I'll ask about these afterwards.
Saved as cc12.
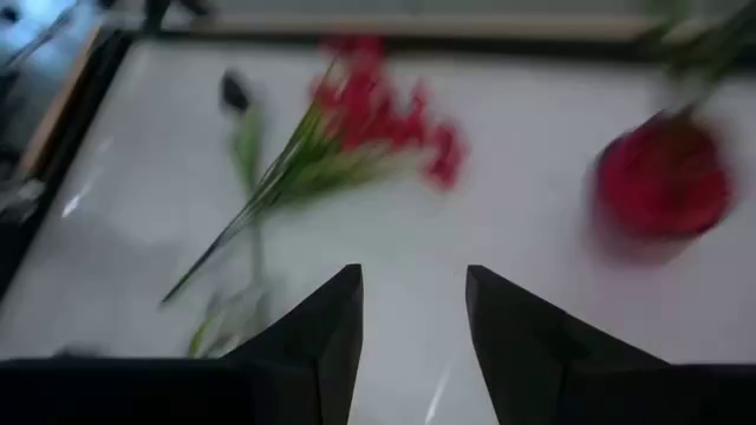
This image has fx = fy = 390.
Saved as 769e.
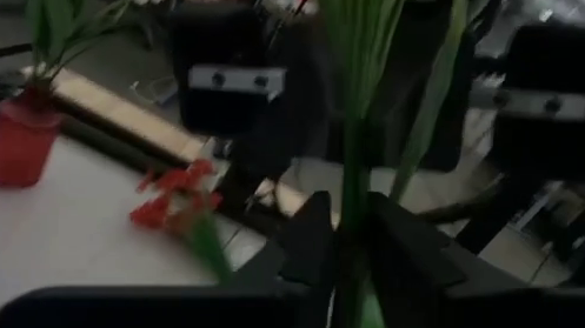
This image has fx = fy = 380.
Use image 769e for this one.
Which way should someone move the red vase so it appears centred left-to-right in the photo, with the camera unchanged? right
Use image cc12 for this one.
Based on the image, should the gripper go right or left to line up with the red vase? right
